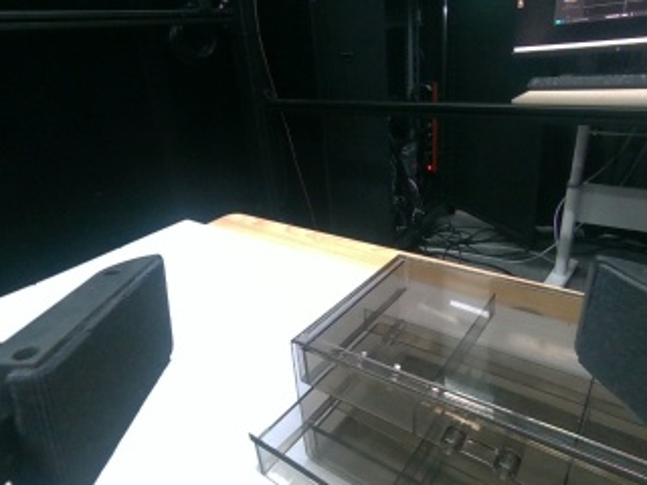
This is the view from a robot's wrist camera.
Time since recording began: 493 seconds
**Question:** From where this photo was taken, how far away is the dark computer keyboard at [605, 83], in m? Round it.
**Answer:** 1.3

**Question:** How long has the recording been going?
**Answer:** 493 seconds

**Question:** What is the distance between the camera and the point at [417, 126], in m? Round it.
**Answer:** 2.2

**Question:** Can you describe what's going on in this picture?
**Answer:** Two dark gripper fingers reach in from the left and right over a bright white surface with a wooden edge. Between them is a smoky, see-through organizer with dividers and a lower drawer pulled partly open. The background is dark, with black rails, tangled cables, a small red light, and a desk with a keyboard and a screen.

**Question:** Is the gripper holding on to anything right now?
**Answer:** No, nothing is gripped.

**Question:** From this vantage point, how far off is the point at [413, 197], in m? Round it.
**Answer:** 2.1

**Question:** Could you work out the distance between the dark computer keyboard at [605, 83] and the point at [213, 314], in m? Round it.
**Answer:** 1.4

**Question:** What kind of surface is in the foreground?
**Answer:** It is a bright white tabletop with a strip of light wood showing along its far edge.

